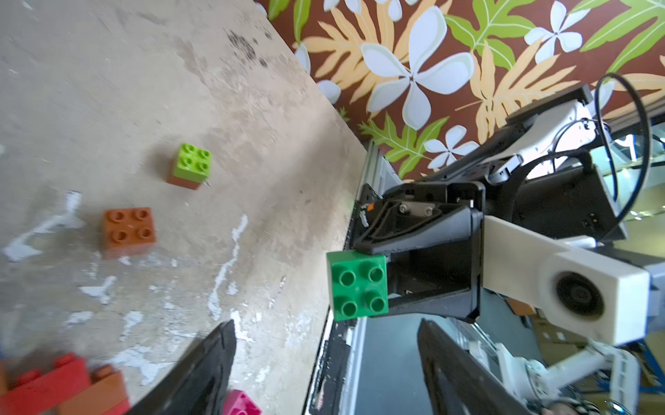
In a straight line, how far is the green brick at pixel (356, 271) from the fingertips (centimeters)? 4.0cm.
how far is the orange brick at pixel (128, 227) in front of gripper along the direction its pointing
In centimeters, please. 10.5cm.
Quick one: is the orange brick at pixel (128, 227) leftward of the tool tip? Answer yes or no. Yes.
